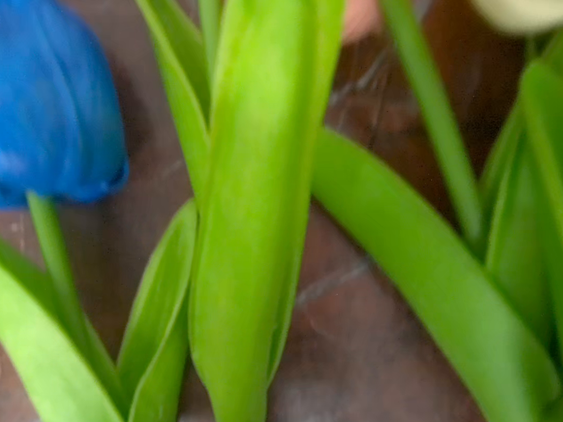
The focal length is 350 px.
From where the camera sits, does the point at (60, 74) lie nearer than the point at (397, 340)? (yes/no)
Yes
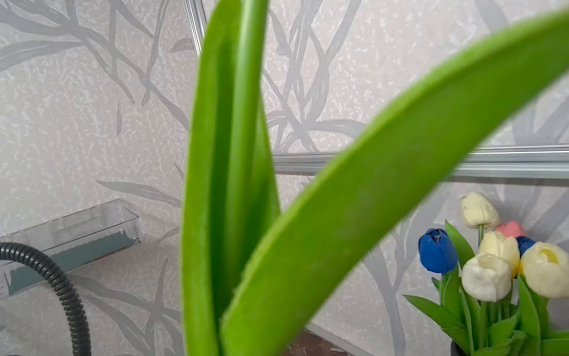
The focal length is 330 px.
From where the camera sits, does the point at (62, 170) lie nearer than the point at (284, 340)? (yes/no)
No
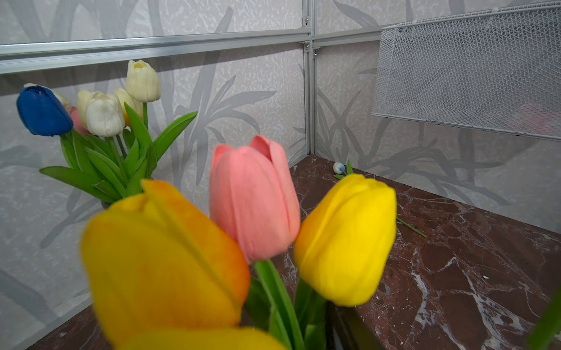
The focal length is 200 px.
From where the camera sits, does the point at (415, 185) lie nearer than the point at (326, 129)? (yes/no)
Yes
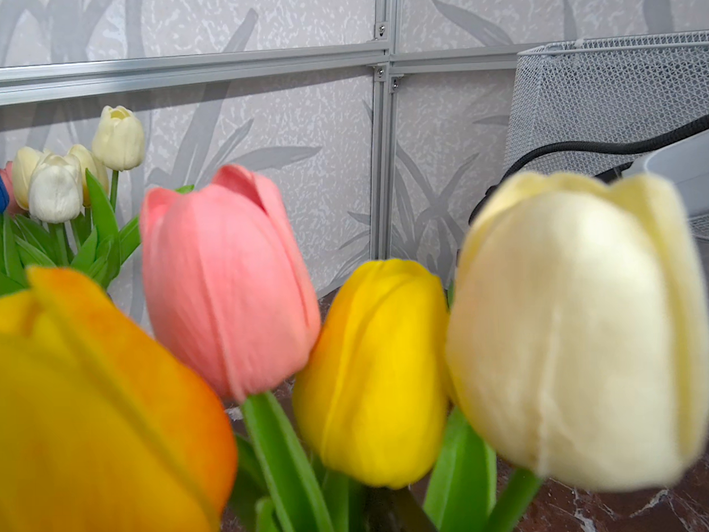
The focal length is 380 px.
From where the camera sits, does the point at (345, 95) lie nearer than the point at (29, 35)? (yes/no)
No
